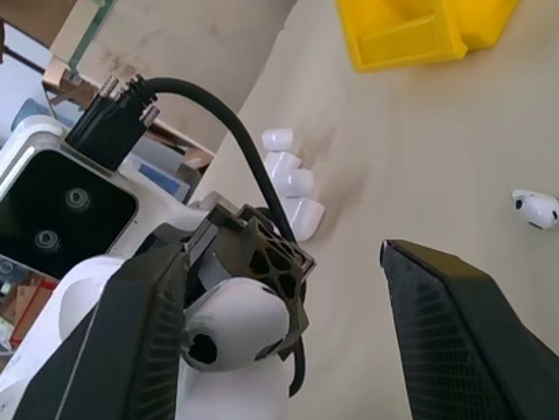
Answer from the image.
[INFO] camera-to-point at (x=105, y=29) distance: 99cm.
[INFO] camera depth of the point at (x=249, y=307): 13cm.
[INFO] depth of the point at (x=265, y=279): 15cm.
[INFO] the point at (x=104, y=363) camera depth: 6cm.
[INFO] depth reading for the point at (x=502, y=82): 34cm.
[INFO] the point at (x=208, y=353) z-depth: 12cm.
